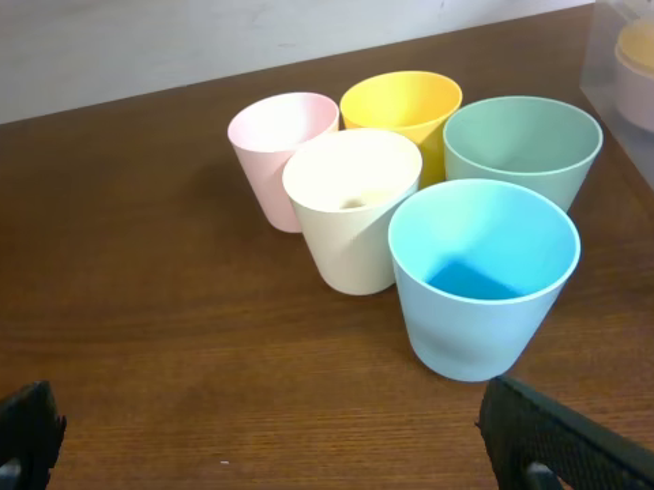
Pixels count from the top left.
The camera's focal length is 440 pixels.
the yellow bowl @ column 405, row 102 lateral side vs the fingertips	Right
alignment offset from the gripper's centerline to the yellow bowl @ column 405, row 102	Right: 0.094 metres, up: 0.024 metres
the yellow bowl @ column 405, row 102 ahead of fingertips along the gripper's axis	0.264 metres
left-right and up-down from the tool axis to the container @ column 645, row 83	Right: 0.251 metres, up: 0.040 metres
